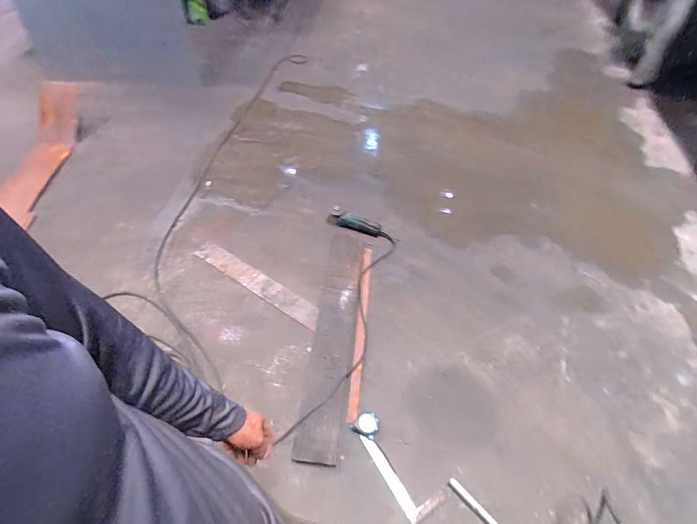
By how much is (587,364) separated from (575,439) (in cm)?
29.6

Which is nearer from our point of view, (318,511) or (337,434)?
(318,511)

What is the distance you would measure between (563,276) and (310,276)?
3.851 feet

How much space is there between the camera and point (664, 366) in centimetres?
141.2

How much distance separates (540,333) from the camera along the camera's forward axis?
1.51 m

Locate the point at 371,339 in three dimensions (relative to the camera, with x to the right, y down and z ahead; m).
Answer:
(0.096, 0.325, 1.524)

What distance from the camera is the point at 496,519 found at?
1.14m

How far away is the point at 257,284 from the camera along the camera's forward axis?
1688mm

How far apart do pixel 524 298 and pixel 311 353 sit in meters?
0.97

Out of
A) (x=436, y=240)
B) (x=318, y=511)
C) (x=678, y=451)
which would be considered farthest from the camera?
(x=436, y=240)

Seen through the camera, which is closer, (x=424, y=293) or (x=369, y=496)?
(x=369, y=496)

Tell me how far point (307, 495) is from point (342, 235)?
1114 millimetres

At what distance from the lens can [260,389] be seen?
1.40 metres

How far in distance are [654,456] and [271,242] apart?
5.786ft

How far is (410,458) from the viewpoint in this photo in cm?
125.4

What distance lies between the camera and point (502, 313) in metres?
1.58

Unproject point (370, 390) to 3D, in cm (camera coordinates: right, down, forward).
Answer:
(8.6, 49.3, 140.3)

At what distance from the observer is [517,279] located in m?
1.69

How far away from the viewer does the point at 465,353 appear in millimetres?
1449

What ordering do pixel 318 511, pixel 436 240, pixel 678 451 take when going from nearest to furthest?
pixel 318 511 → pixel 678 451 → pixel 436 240

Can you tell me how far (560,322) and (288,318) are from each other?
1150mm

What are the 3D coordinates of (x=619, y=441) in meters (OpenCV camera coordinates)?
(0.947, 0.628, 1.275)

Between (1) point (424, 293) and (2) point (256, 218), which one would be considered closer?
(1) point (424, 293)
